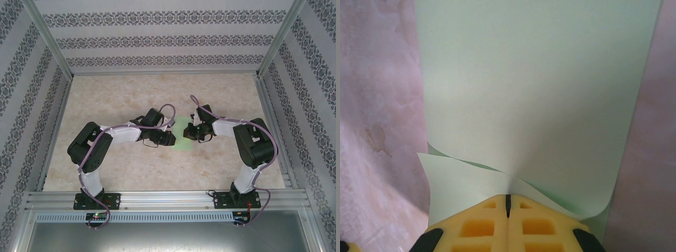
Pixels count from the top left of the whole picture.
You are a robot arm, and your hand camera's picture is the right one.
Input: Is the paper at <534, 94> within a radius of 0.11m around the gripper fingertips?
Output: yes
